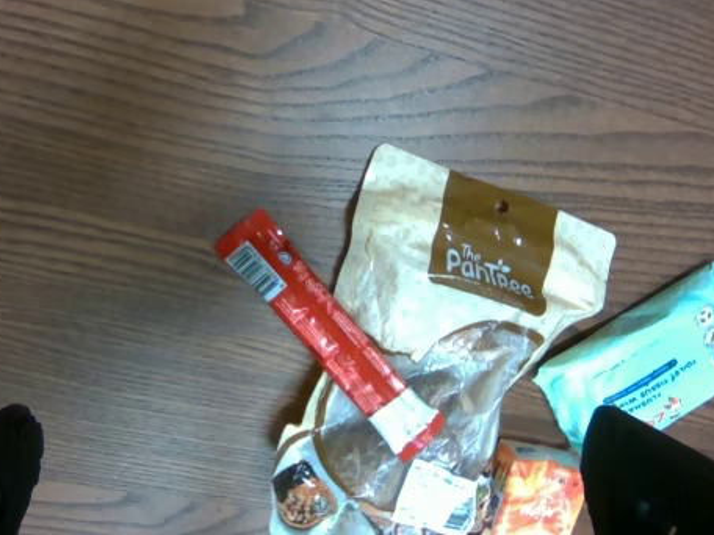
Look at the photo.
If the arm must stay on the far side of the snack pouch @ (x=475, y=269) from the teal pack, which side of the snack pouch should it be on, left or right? left
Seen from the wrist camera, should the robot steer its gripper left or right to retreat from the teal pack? left
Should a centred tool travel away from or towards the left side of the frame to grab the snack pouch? away from
